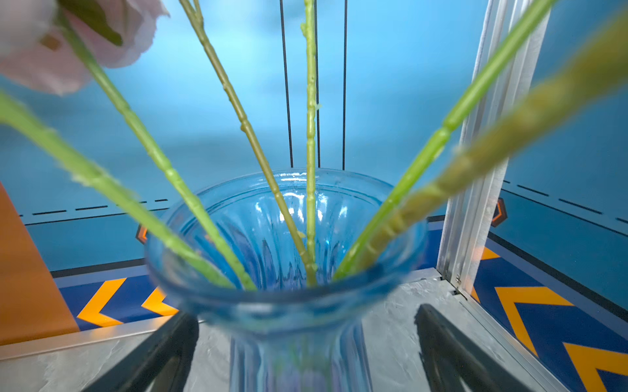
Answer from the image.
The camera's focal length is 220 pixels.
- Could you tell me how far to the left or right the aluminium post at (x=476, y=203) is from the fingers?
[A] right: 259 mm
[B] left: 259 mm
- A
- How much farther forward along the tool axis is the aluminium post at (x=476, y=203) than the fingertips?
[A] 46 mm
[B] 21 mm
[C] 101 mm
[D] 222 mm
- D
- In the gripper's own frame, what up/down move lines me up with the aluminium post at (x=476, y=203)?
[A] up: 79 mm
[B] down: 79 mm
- B
